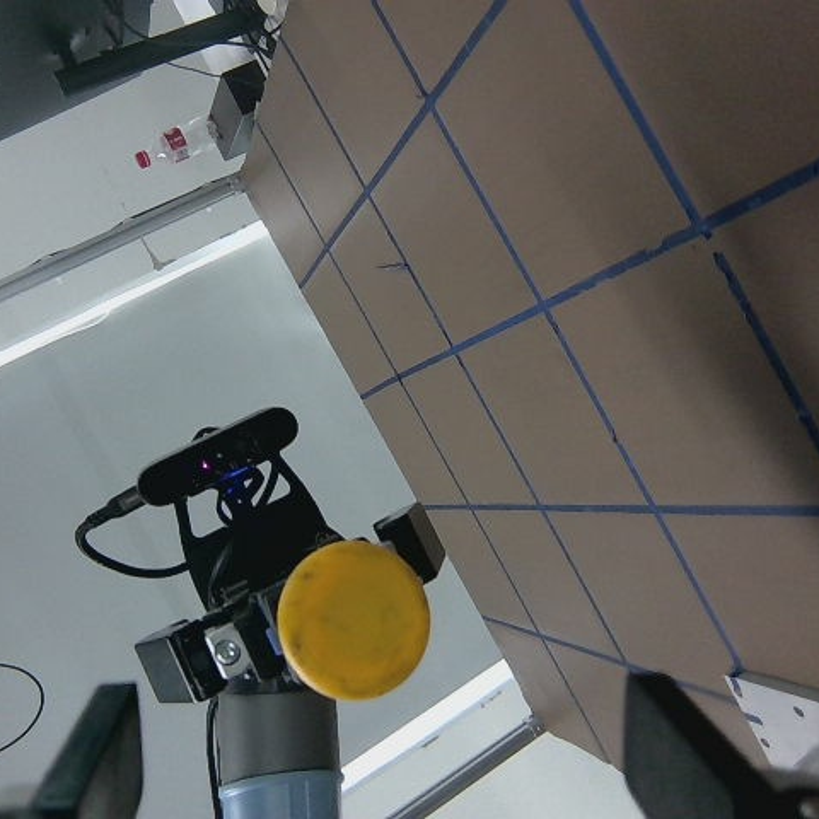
- fingertip-to-cap lateral offset (centimetres; count right as positive): -0.3
- depth to the cap (centimetres): 19.7
